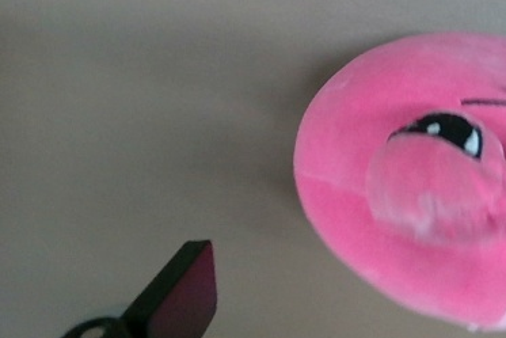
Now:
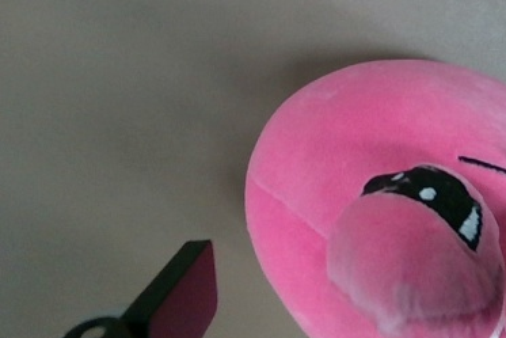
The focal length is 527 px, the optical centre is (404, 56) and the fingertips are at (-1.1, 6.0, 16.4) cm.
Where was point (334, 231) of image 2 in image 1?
[367, 179]
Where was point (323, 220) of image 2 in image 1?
[365, 185]
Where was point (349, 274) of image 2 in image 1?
[384, 203]
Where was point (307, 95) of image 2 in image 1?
[326, 90]
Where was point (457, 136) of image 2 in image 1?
[456, 85]
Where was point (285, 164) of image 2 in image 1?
[322, 150]
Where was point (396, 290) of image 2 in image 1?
[421, 199]
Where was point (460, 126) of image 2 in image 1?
[457, 77]
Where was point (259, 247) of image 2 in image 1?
[320, 227]
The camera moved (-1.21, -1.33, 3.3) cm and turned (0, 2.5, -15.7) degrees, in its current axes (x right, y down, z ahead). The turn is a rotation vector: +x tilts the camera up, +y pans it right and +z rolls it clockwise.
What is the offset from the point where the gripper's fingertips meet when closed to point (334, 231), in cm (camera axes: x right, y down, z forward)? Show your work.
In image 1: (367, 179)
Lens distortion: small
Corrected for the turn = (367, 179) rotated by (0, -2.5, 15.7) degrees = (312, 162)
Parallax in y = 162 - 231 = -69 px
Pixels from centre = 162 - 56 = 106 px
Depth = (focal length * move down - pixels from centre * move ahead) / parallax = (527 * (-1.33) - 106 * 3.3) / (-69) = (-700.91 - 349.8) / (-69) = -1050.71 / (-69) = 15.2 cm
Right of the camera = (x - centre x) * depth / focal length = (334 - 404) * 15.2 / 527 = -2.0 cm
Down from the camera = (y - centre y) * depth / focal length = (231 - 56) * 15.2 / 527 = 5.0 cm
Offset = (right, down, depth) - fingertips = (-2.0, 5.0, 15.2) - (-1.1, 6.0, 16.4) = (-0.9, -1.0, -1.2) cm
Between the fingers? maybe
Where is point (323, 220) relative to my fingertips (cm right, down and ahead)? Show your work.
In image 1: (365, 185)
Lens distortion: small
Corrected for the turn = (365, 185) rotated by (0, -2.5, 15.7) degrees = (308, 167)
Parallax in y = 167 - 220 = -53 px
Pixels from centre = 167 - 56 = 111 px
Depth = (focal length * move down - pixels from centre * move ahead) / parallax = (527 * (-1.33) - 111 * 3.3) / (-53) = (-700.91 - 366.3) / (-53) = -1067.21 / (-53) = 20.1 cm
Right of the camera = (x - centre x) * depth / focal length = (323 - 404) * 20.1 / 527 = -3.1 cm
Down from the camera = (y - centre y) * depth / focal length = (220 - 56) * 20.1 / 527 = 6.3 cm
Offset = (right, down, depth) - fingertips = (-3.1, 6.3, 20.1) - (-1.1, 6.0, 16.4) = (-2.0, 0.3, 3.7) cm
Between the fingers? no
